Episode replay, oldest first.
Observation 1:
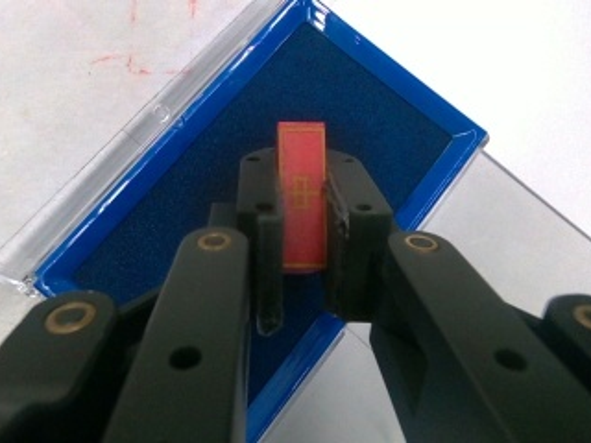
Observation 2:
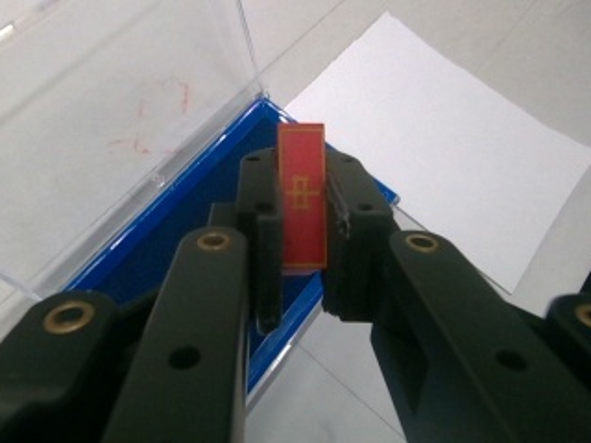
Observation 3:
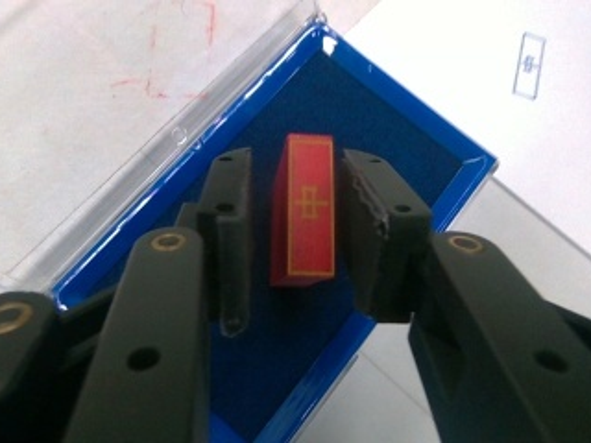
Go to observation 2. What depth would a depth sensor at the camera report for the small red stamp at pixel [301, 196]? Approximately 10.4 cm.
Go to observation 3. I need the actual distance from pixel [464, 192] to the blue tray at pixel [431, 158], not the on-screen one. 1.6 cm or so.
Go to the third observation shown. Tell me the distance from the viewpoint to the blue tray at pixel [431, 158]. Somewhere near 14.3 cm.
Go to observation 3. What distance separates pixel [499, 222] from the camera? The camera is 15.7 cm from pixel [499, 222].
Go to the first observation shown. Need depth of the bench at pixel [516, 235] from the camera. Its depth is about 15.4 cm.
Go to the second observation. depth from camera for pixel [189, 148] Estimated at 20.0 cm.
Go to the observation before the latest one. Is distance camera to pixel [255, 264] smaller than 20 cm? Yes
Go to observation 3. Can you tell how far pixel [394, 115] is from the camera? Somewhere near 14.5 cm.
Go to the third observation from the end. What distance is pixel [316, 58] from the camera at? 13.9 cm, roughly.
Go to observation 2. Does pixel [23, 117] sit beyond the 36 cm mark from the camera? No
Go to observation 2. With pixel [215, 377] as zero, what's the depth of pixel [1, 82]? Roughly 14.2 cm.
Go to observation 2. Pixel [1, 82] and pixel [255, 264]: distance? The distance is about 19.4 cm.
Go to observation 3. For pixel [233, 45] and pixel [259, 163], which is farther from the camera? Pixel [233, 45] lies farther out.
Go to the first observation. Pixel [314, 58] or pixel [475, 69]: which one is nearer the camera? That's pixel [314, 58].
